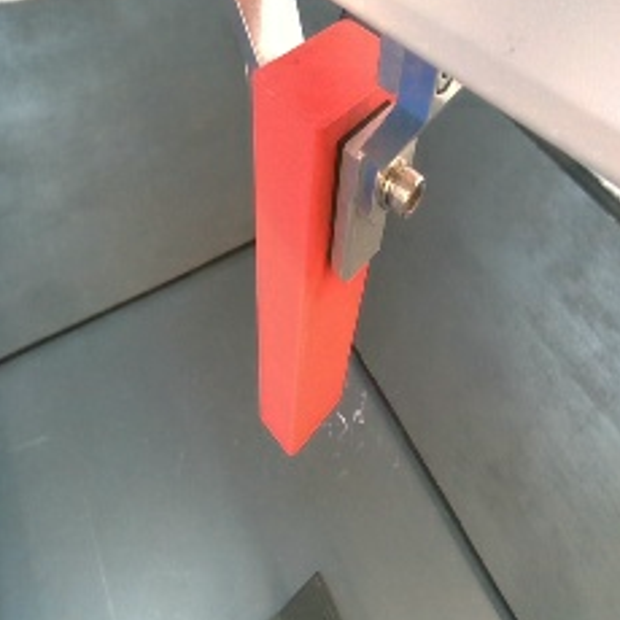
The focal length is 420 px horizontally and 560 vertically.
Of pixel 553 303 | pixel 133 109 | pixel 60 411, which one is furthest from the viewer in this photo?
pixel 133 109

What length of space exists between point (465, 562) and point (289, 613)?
0.143 metres

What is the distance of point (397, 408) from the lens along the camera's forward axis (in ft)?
1.233

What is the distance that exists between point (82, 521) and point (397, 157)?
316 millimetres

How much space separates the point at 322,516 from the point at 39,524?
21.5 centimetres

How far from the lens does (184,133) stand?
15.88 inches

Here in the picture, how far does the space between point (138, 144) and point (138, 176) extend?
22 millimetres

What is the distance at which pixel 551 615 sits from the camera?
0.303m

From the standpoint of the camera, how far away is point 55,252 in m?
0.363

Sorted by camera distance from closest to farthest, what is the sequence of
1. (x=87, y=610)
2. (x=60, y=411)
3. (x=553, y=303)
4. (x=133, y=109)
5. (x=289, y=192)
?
(x=289, y=192), (x=87, y=610), (x=553, y=303), (x=60, y=411), (x=133, y=109)

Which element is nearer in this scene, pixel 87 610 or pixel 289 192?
pixel 289 192

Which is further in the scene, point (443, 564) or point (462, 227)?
point (462, 227)

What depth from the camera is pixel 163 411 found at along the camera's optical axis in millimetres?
360

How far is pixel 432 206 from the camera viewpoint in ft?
1.250

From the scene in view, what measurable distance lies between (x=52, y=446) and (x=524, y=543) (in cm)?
37.0

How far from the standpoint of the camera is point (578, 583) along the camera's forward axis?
0.297m

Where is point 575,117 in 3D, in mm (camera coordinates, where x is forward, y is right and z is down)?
(66, 41, -22)

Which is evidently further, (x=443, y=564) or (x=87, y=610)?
(x=443, y=564)

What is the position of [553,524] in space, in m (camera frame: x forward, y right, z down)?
(0.308, 0.174, 0.115)

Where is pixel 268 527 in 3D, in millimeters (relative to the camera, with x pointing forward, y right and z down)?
(328, -33, 127)

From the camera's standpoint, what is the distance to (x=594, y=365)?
1.005 ft

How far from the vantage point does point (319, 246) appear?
0.141 m

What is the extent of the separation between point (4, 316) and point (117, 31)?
0.700ft
